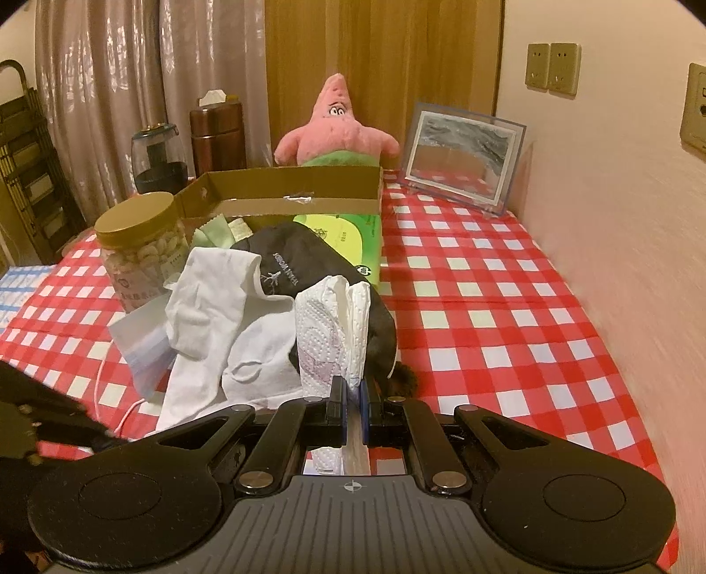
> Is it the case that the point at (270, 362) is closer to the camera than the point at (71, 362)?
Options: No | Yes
Yes
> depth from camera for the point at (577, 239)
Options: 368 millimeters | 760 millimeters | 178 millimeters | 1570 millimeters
368 millimeters
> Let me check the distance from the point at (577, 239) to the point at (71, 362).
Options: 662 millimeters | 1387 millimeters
662 millimeters
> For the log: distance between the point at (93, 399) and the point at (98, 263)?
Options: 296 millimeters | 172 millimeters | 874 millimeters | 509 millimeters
296 millimeters
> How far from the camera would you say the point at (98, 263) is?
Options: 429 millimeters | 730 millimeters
429 millimeters
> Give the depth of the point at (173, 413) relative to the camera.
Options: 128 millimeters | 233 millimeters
233 millimeters
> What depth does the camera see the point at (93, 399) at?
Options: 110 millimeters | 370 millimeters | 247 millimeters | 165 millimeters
247 millimeters
